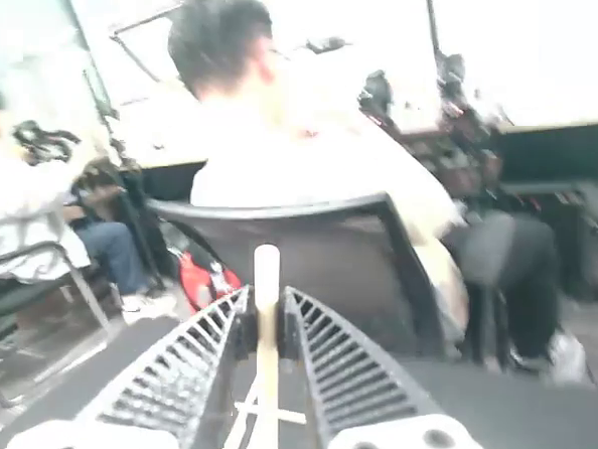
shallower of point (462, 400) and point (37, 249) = Point (462, 400)
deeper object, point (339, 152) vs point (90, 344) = Point (90, 344)
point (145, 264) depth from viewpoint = 8 ft
